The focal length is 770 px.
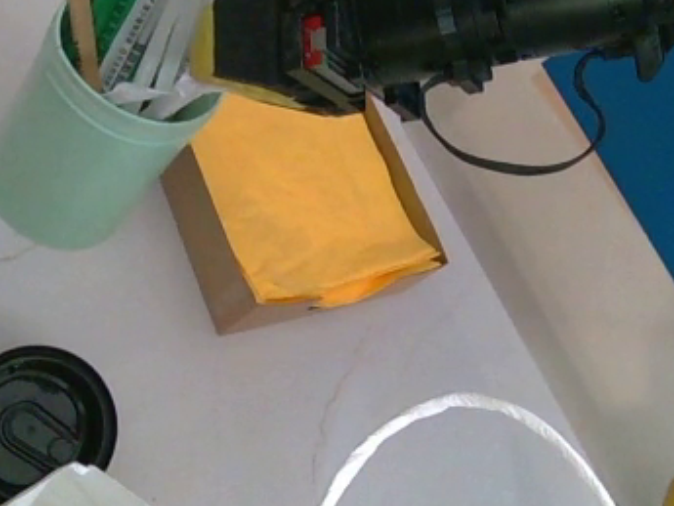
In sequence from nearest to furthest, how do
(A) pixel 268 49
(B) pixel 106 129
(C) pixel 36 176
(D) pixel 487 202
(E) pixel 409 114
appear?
(A) pixel 268 49, (E) pixel 409 114, (B) pixel 106 129, (C) pixel 36 176, (D) pixel 487 202

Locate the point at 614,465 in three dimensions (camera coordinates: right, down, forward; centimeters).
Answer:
(27.7, 21.4, 80.9)

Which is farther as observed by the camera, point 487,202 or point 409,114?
point 487,202

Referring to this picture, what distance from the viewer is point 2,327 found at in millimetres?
463

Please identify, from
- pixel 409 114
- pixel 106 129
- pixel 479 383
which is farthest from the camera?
pixel 479 383

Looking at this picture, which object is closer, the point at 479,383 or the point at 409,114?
the point at 409,114

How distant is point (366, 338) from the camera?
0.645 metres

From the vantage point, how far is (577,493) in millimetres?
718

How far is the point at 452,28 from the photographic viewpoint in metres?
0.295

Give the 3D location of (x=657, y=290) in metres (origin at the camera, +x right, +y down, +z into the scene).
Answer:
(0.294, 0.034, 0.742)

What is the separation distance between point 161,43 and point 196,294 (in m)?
0.203

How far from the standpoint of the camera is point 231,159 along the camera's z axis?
578mm

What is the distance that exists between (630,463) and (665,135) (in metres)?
0.326

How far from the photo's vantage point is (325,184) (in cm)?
63.8

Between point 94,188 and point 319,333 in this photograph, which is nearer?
point 94,188

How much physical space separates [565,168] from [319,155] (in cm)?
26.9

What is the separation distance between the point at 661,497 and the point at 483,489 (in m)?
0.241

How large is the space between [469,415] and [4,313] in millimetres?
398

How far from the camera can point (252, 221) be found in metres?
0.568

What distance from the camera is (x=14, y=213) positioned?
0.485m

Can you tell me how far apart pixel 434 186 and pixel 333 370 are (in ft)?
0.865

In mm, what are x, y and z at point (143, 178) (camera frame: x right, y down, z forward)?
(-119, -46, 462)

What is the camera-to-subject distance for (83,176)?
1.450ft
